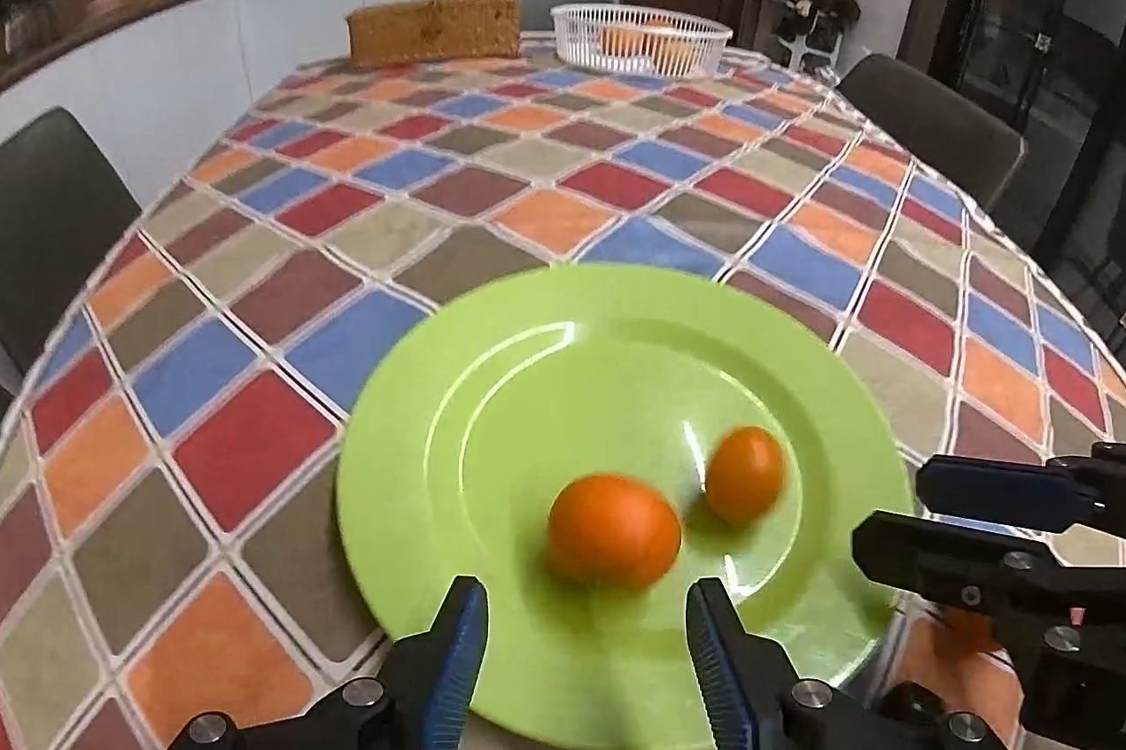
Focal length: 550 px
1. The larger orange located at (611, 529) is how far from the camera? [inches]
6.0 inches.
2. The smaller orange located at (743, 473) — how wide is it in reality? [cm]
2.9 centimetres.
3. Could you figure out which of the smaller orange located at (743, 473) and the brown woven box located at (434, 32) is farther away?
The brown woven box.
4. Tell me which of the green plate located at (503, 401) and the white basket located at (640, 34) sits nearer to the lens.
The green plate.
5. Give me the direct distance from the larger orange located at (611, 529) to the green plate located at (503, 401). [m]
0.093 metres.
